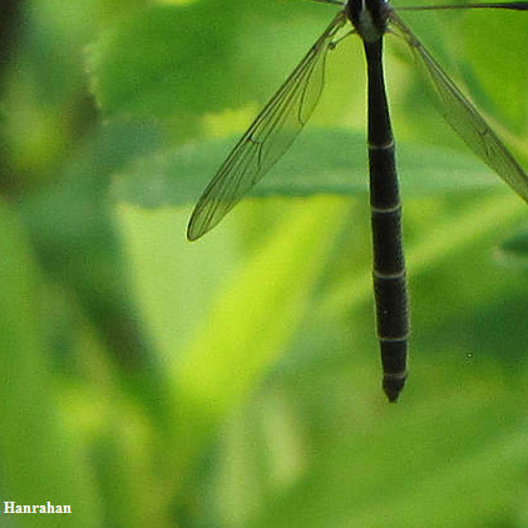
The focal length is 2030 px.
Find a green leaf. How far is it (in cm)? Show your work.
Position in the image: (300, 168)
Endpoints: (116, 176), (492, 172)
Span in the image = √((492 − 116)² + (176 − 172)²) = 376 px
Physical span ≈ 1.3 cm
Distance = focal length × physical span ÷ span in the image = 2030 × 1.3 ÷ 376 = 7.0 cm
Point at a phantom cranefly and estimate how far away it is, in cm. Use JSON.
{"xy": [373, 28], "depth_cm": 7.8}
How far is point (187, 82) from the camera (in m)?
0.071
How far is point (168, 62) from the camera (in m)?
0.071
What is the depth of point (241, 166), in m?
0.071
